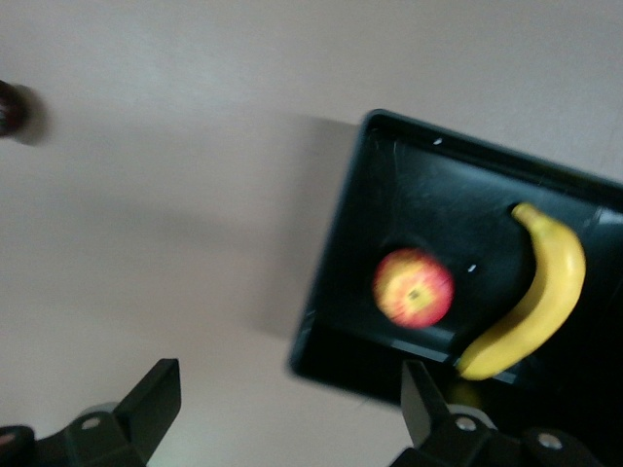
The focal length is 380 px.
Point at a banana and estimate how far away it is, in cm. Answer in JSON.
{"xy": [550, 299], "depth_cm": 36.1}
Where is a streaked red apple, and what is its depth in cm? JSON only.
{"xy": [412, 284], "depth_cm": 34.3}
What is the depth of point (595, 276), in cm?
38.9
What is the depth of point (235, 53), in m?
0.37
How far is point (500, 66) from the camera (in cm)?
35.2
